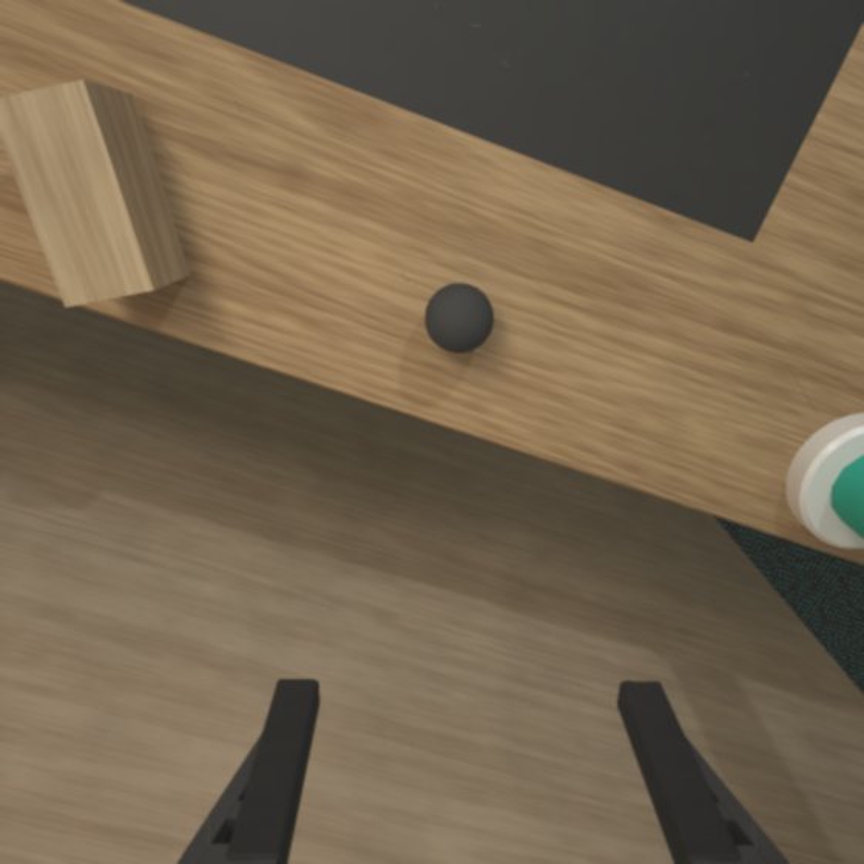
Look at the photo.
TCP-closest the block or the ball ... The ball.
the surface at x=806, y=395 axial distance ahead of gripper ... 0.287 m.
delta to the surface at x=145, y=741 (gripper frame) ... 0.171 m to the left; 0.204 m down; 0.183 m forward.
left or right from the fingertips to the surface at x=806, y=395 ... Right.
